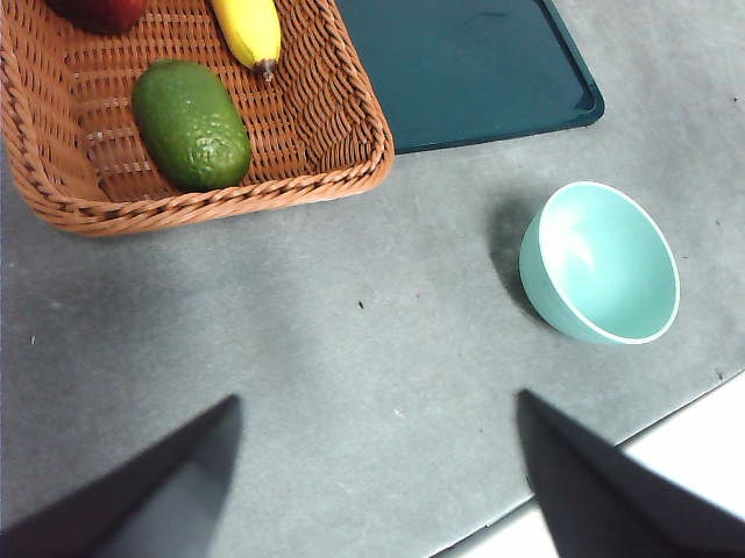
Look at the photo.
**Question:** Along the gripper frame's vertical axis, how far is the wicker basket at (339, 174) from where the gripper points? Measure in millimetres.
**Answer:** up 22 mm

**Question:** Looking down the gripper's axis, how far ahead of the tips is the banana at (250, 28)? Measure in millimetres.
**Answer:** 259 mm

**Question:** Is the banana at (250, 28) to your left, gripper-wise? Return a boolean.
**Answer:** true

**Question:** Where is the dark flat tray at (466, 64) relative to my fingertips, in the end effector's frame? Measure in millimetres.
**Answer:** right 72 mm, up 85 mm, forward 391 mm

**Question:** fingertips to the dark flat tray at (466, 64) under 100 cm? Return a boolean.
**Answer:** true

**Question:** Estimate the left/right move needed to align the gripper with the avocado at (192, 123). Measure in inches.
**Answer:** left 3.9 in

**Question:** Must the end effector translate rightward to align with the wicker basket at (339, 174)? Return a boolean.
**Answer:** false

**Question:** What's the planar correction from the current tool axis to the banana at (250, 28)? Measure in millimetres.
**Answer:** left 82 mm, up 102 mm

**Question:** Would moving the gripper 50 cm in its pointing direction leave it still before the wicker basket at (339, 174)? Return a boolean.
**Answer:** false

